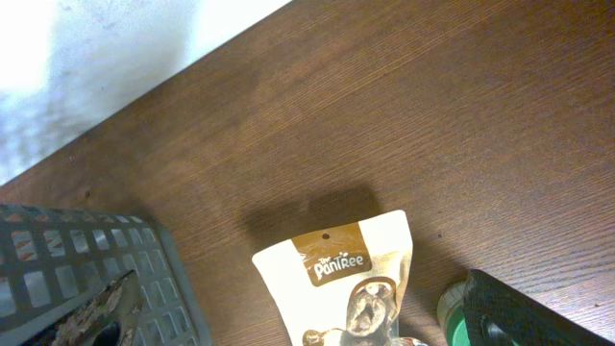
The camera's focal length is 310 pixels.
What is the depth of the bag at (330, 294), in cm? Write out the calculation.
Real size ≈ 14.0 cm
Opposite edges: (278, 308), (408, 274)
Size in pixels = √((408 − 278)² + (308 − 274)²) = 134 px
Distance from the camera = focal length × real size / size in pixels = 310 × 14.0 / 134 = 32.4 cm
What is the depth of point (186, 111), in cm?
42.6
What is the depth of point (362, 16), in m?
0.370
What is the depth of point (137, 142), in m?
0.445
